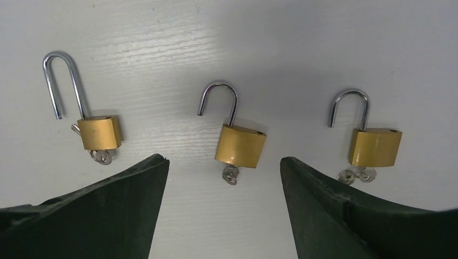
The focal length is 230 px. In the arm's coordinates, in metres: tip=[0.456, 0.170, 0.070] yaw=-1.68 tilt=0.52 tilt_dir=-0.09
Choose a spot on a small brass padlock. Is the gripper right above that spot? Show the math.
Small brass padlock: pixel (241, 144)
Spot straight below the gripper: (224, 130)
Gap right in the image ≈ 0.014 m
Gap up in the image ≈ -0.012 m
Image right, in the arm's axes = (cos(yaw), sin(yaw)) = (cos(-1.68), sin(-1.68)) = (-0.109, -0.994)
Image up, in the arm's axes = (-sin(yaw), cos(yaw)) = (0.994, -0.109)
Move = gap right × image right + gap up × image up = 0.014 × (-0.109, -0.994) + (-0.012) × (0.994, -0.109) = (-0.013, -0.013) m
Goal = tip + move = (0.456, 0.170) + (-0.013, -0.013) = (0.443, 0.157) m
Distance to move = √((-0.013)² + (-0.013)²) = 0.018 m
Lined up (within 0.02 m)? 0.018 < 0.02, so yes
